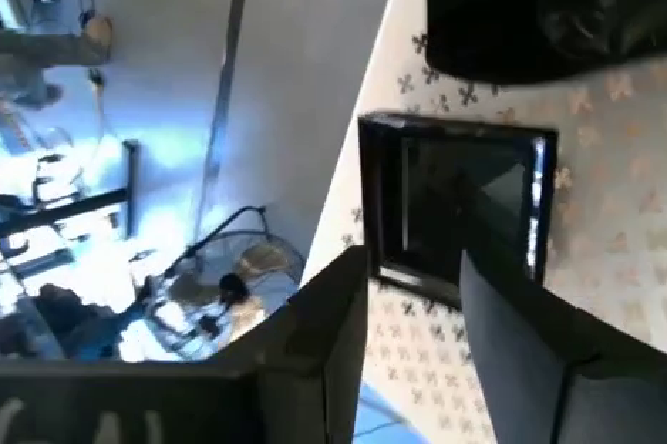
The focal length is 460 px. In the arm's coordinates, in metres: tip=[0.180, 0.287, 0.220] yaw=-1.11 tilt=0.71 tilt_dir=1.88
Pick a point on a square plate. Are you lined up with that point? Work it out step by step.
Square plate: pixel (461, 207)
Where the gripper would land if it went straight down: (510, 223)
Gap right in the image ≈ -0.017 m
Gap up in the image ≈ 0.003 m
Image right, in the arm's axes = (cos(yaw), sin(yaw)) = (cos(-1.11), sin(-1.11)) = (0.445, -0.896)
Image up, in the arm's axes = (-sin(yaw), cos(yaw)) = (0.896, 0.445)
Move = gap right · image right + gap up · image up = -0.017 · (0.445, -0.896) + 0.003 · (0.896, 0.445) = (-0.005, 0.017) m
Target = tip + move = (0.180, 0.287) + (-0.005, 0.017) = (0.175, 0.304) m
Distance to move = √((-0.005)² + 0.017²) = 0.018 m
Lined up (within 0.02 m)? 0.018 < 0.02, so yes
